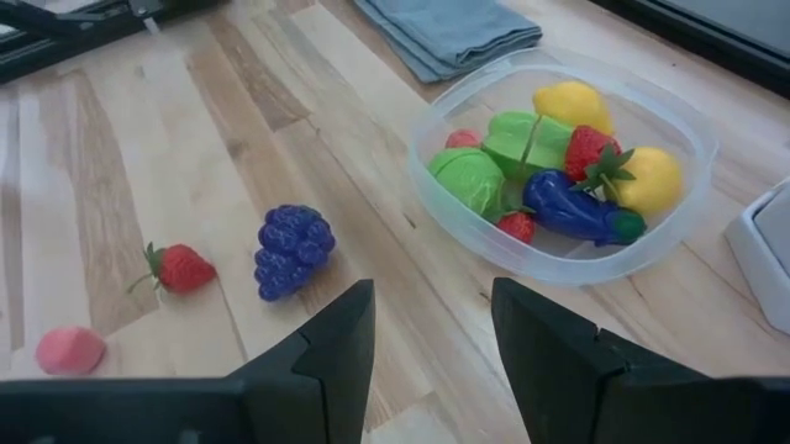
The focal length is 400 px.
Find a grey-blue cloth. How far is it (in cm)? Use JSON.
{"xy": [448, 35], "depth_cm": 40.0}
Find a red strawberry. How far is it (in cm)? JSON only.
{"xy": [182, 271], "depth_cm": 26.7}
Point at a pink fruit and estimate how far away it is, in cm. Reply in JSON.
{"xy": [69, 350], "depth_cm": 24.1}
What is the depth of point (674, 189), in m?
0.239
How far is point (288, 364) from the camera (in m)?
0.061
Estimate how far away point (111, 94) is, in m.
0.433
